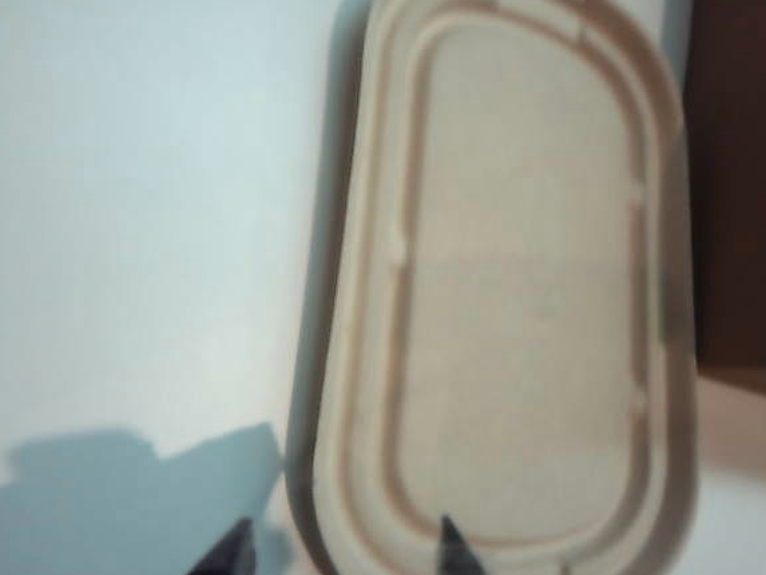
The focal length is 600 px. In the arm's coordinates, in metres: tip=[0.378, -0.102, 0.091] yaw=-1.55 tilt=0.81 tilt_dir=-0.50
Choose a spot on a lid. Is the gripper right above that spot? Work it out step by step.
Lid: pixel (508, 396)
Spot straight below the gripper: (252, 489)
Offset right in the image: about 0.071 m
Offset up in the image: about 0.025 m
Image right, in the arm's axes = (cos(yaw), sin(yaw)) = (cos(-1.55), sin(-1.55)) = (0.021, -1.000)
Image up, in the arm's axes = (-sin(yaw), cos(yaw)) = (1.000, 0.021)
Move = offset right * image right + offset up * image up = 0.071 * (0.021, -1.000) + 0.025 * (1.000, 0.021) = (0.026, -0.070) m
Goal = tip + move = (0.378, -0.102) + (0.026, -0.070) = (0.404, -0.172) m
Length of the move = sqrt(0.026^2 + (-0.070)^2) = 0.075 m
Lined up (within 0.02 m)? 0.075 >= 0.02, so no
